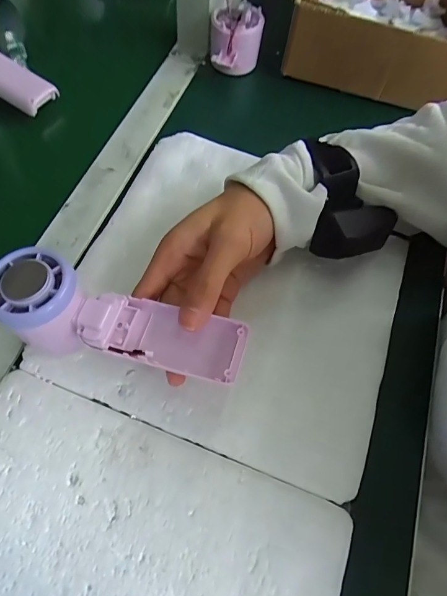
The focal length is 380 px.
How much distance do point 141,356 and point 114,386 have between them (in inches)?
1.92

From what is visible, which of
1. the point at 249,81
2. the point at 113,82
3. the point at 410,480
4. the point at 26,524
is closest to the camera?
the point at 26,524

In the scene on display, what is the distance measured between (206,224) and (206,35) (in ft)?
1.018

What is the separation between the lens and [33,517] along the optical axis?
8.55 inches

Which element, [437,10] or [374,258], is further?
[437,10]

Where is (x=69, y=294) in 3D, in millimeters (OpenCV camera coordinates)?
(-99, -2, 242)

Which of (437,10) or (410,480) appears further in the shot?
(437,10)

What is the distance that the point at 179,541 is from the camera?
22.0cm

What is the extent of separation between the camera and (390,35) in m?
0.400

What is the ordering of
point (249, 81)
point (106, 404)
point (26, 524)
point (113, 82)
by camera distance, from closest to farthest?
point (26, 524), point (106, 404), point (249, 81), point (113, 82)

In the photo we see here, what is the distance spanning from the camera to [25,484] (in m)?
0.225

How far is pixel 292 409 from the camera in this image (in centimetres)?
27.3

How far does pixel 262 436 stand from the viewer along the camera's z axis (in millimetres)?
261

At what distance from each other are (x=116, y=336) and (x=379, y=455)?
0.334 m

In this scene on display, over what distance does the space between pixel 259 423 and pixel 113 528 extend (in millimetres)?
114

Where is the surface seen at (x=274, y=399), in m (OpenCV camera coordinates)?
(0.036, 0.074, 0.275)

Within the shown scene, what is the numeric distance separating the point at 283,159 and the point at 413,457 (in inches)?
13.28

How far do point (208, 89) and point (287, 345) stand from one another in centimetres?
34.3

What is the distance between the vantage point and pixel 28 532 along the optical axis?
213mm

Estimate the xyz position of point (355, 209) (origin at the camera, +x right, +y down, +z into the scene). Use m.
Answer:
(0.097, -0.064, 0.296)

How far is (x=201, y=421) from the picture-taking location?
25.9 centimetres

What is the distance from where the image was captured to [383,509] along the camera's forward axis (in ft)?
1.363

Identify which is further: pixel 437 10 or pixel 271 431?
pixel 437 10
